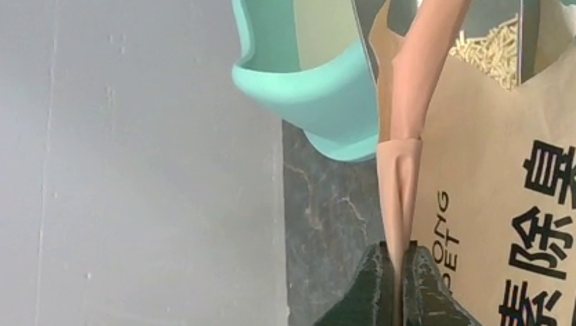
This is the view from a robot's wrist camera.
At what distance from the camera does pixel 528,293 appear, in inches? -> Pixel 528,293 sits about 7.1 in away.
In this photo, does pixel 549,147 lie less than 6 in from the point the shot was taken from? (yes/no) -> no
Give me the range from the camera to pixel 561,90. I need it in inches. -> Maybe 7.9 in.
